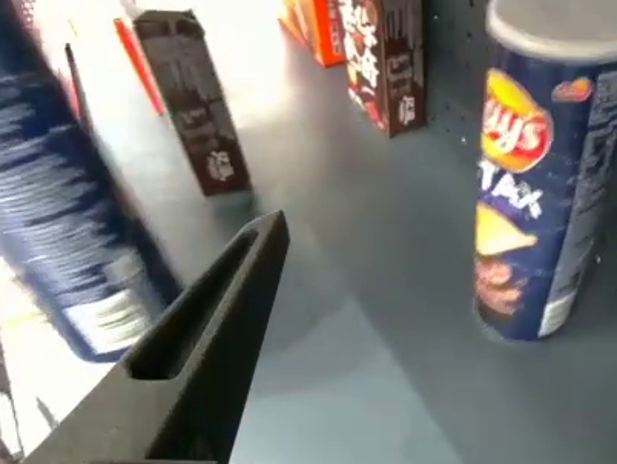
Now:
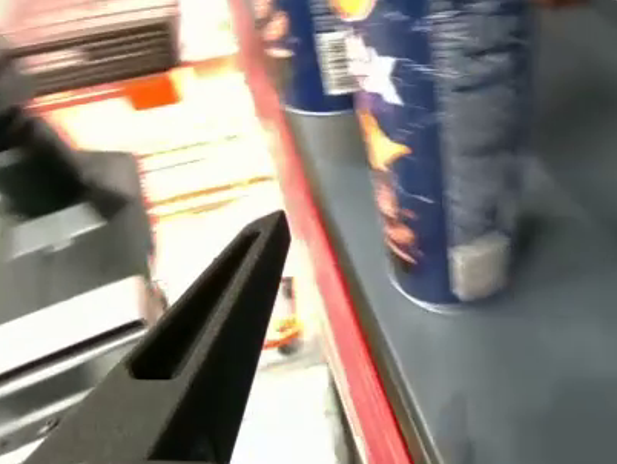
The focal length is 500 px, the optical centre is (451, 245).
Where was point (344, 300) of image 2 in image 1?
out of view
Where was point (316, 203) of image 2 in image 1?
hidden
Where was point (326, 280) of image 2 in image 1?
out of view
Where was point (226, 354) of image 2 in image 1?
on the gripper
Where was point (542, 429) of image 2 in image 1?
out of view
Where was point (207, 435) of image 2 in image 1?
on the gripper
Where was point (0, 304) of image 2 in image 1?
out of view
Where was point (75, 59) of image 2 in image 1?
out of view
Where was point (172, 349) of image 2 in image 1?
on the gripper
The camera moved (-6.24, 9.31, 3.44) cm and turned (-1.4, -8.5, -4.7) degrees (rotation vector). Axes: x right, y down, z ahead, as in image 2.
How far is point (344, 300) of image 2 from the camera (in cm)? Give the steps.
Match in image 1: out of view, so can't triangulate
Depth ≈ 26.4 cm
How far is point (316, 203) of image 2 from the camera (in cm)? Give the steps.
Match in image 1: hidden, so can't triangulate
Depth ≈ 30.9 cm
